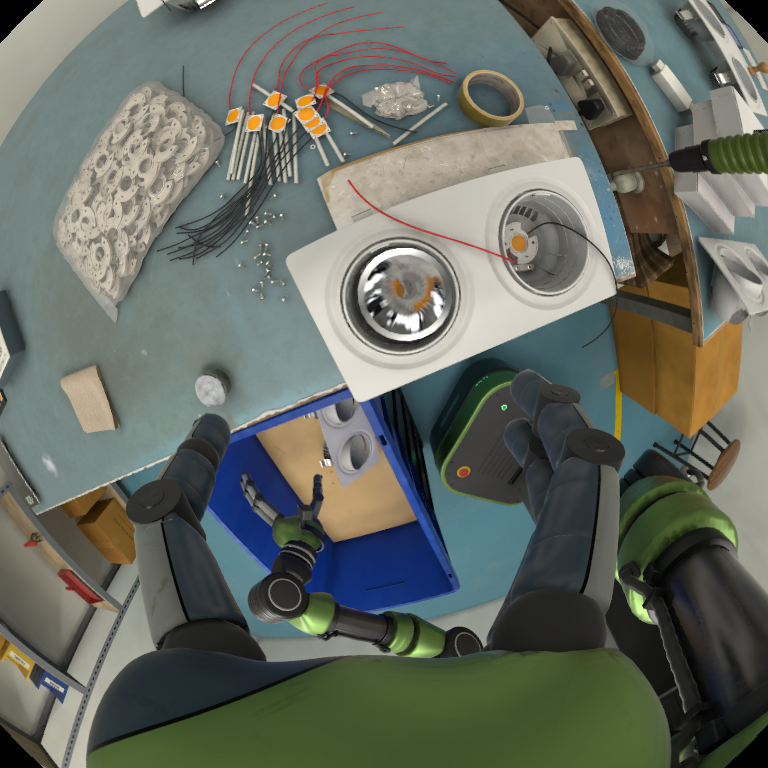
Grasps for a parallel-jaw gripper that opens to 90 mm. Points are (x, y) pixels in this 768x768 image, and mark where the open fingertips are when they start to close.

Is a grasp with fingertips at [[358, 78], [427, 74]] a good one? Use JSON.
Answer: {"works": false, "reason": "misses"}

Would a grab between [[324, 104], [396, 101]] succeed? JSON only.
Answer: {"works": false, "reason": "finger_hits_object"}

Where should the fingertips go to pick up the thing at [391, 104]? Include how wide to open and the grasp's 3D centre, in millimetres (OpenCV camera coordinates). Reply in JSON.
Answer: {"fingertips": [[365, 102], [425, 111]], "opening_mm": 59, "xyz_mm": [12, -270, 215]}

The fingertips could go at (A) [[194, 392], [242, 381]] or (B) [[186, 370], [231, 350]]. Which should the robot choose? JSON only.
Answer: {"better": "A", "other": "slips"}

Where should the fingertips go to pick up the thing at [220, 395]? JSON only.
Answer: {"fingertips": [[200, 364], [233, 404]]}

